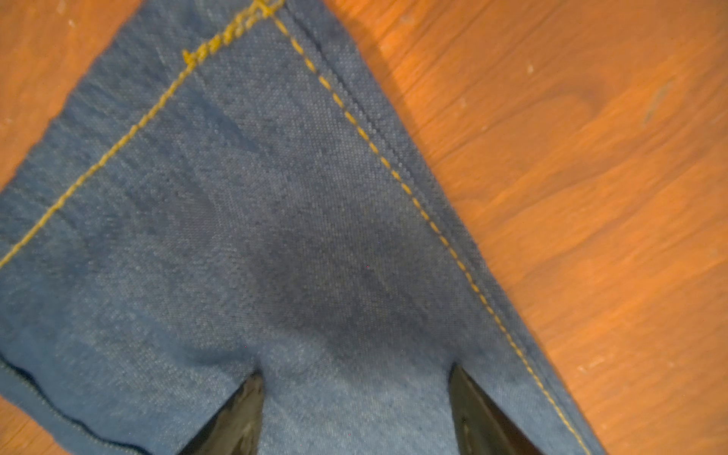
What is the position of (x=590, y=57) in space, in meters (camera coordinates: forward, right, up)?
(0.064, 0.058, 0.042)

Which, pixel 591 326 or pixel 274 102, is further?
pixel 591 326

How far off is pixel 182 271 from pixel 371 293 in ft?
0.19

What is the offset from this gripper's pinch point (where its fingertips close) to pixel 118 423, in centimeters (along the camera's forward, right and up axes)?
(0.1, -8.9, -1.5)

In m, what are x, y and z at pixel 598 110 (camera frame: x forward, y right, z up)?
(0.067, 0.064, 0.031)

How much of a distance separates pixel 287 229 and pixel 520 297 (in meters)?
0.08

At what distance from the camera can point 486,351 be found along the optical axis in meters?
0.09

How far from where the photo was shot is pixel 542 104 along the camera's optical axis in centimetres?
6.7

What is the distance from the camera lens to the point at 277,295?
0.08 metres

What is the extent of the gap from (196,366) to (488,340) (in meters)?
0.10

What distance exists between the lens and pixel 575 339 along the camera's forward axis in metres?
0.09

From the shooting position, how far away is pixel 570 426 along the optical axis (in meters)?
0.10

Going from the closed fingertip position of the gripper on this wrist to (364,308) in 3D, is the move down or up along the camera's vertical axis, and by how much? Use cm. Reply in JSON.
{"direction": "up", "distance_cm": 2.8}

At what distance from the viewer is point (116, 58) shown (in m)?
0.06

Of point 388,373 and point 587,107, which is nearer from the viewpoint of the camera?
point 587,107

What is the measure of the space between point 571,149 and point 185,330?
127 millimetres

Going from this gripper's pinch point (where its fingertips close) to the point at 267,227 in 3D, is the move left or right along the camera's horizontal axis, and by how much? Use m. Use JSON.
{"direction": "left", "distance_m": 0.025}

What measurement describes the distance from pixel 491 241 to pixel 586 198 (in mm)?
29

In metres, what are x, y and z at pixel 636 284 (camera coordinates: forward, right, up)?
(0.084, 0.092, -0.015)

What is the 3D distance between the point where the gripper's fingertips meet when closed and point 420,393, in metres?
0.03

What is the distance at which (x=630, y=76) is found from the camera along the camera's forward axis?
65 mm

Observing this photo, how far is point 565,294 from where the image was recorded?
0.276 ft

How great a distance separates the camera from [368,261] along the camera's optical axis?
0.258ft

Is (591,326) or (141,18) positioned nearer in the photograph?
(141,18)

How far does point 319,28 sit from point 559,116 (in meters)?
0.07
